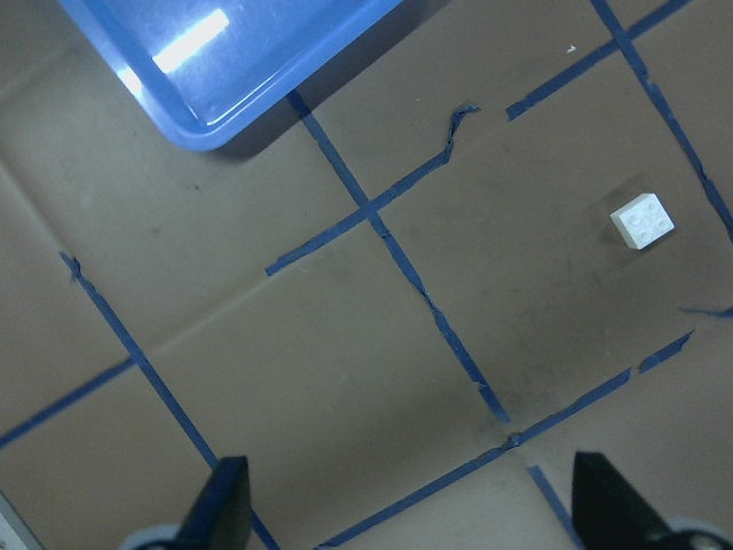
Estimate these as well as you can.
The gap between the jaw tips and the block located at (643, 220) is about 33.5 centimetres.
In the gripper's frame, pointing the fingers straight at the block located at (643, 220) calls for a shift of 19.9 centimetres right and 7.2 centimetres up.
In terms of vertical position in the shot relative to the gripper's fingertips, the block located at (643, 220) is further up.
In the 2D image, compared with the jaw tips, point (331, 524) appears lower.
